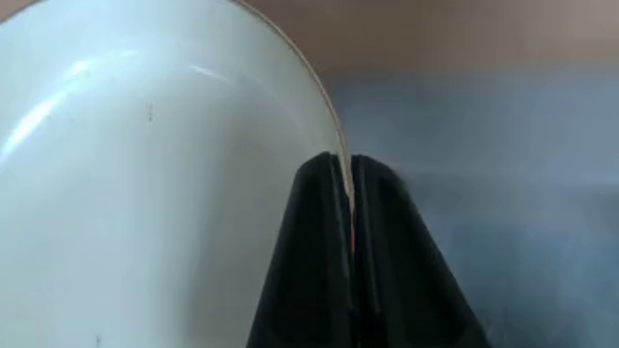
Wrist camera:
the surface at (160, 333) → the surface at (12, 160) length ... 0.076 m
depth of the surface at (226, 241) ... 0.161 m
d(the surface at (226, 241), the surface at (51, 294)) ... 0.060 m
